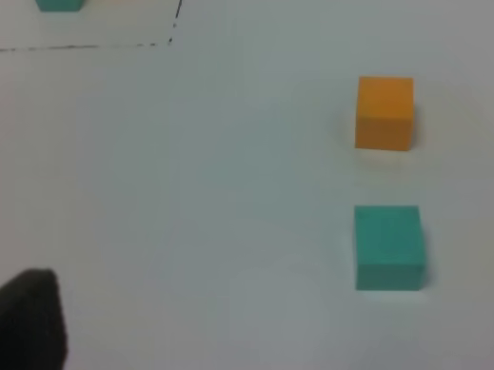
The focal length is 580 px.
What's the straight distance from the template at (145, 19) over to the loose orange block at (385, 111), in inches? About 10.4 in.
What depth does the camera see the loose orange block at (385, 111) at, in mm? About 415 mm.
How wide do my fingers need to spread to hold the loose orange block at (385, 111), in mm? About 40 mm.
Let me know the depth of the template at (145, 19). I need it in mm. About 556 mm.
